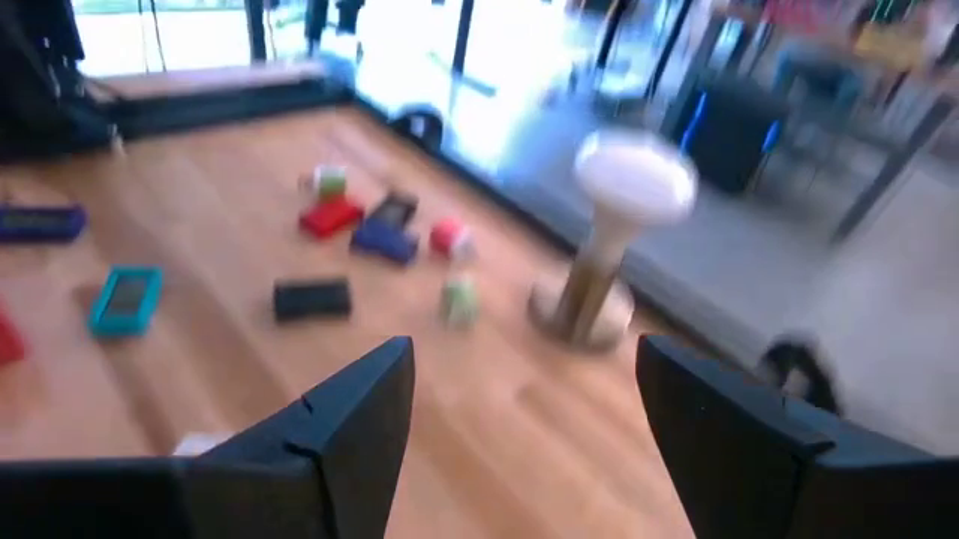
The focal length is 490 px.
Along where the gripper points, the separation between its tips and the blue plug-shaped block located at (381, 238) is 37.4 centimeters.
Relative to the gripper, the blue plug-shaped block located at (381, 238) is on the left.
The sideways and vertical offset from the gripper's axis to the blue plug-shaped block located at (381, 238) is 12.1 centimeters to the left and 8.8 centimeters down.
